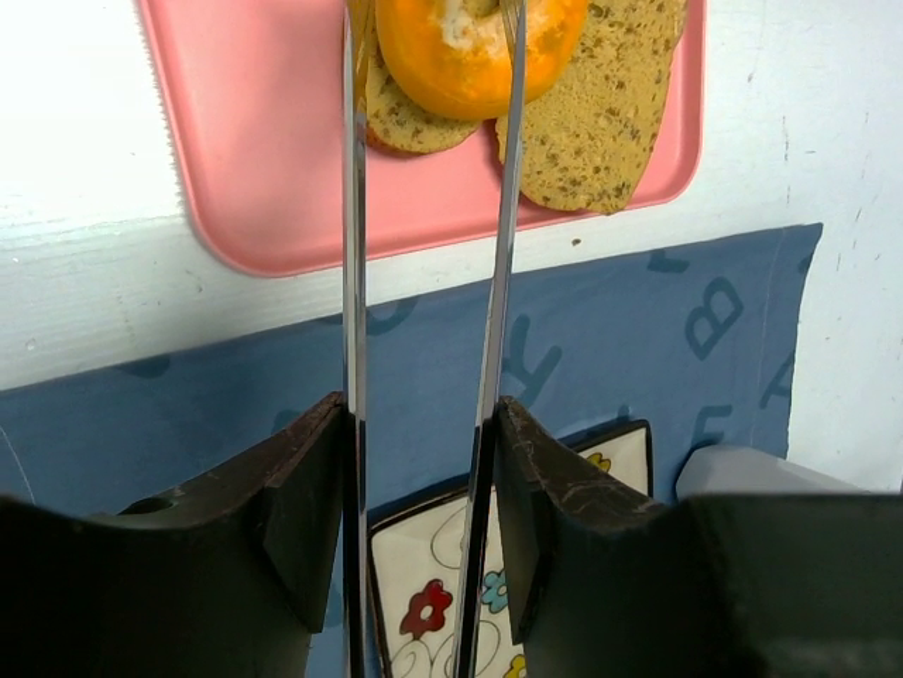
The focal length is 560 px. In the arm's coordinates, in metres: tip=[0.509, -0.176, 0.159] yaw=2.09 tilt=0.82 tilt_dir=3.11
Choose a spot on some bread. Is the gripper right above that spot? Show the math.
Bread: at (590, 130)
Going straight down, the gripper lands at: (292, 326)
Error right in the image: about 0.142 m
Error up in the image: about 0.093 m
Image right, in the arm's axes = (cos(yaw), sin(yaw)) = (cos(2.09), sin(2.09)) = (-0.496, 0.868)
Image up, in the arm's axes = (-sin(yaw), cos(yaw)) = (-0.868, -0.496)
Move = error right * image right + error up * image up = 0.142 * (-0.496, 0.868) + 0.093 * (-0.868, -0.496) = (-0.151, 0.077) m
Target = tip + move = (0.509, -0.176) + (-0.151, 0.077) = (0.358, -0.099) m
Length of the move = sqrt((-0.151)^2 + 0.077^2) = 0.169 m
Lined up (within 0.02 m)? 0.169 >= 0.02, so no
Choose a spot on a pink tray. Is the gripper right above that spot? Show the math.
Pink tray: at (249, 69)
Going straight down, the gripper lands at: (292, 326)
Error right in the image: about -0.013 m
Error up in the image: about 0.112 m
Image right, in the arm's axes = (cos(yaw), sin(yaw)) = (cos(2.09), sin(2.09)) = (-0.496, 0.868)
Image up, in the arm's axes = (-sin(yaw), cos(yaw)) = (-0.868, -0.496)
Move = error right * image right + error up * image up = -0.013 * (-0.496, 0.868) + 0.112 * (-0.868, -0.496) = (-0.091, -0.067) m
Target = tip + move = (0.509, -0.176) + (-0.091, -0.067) = (0.418, -0.243) m
Length of the move = sqrt((-0.091)^2 + (-0.067)^2) = 0.113 m
Lined up (within 0.02 m)? 0.113 >= 0.02, so no
